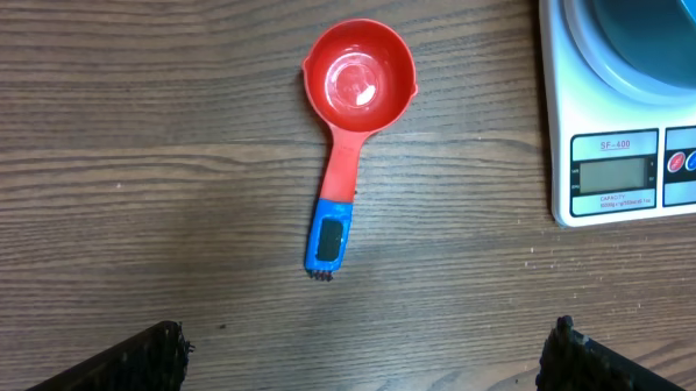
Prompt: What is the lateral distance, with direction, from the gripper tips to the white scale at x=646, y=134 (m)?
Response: right by 0.190 metres

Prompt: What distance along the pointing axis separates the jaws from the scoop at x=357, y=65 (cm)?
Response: 18.6 centimetres

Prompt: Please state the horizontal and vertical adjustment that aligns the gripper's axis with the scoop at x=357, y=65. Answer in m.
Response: left by 0.008 metres / up by 0.049 metres

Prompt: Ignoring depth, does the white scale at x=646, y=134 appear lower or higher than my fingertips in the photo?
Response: higher

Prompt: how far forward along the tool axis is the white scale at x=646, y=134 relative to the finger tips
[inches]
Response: 7.2 inches

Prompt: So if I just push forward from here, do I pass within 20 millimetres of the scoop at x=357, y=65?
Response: no

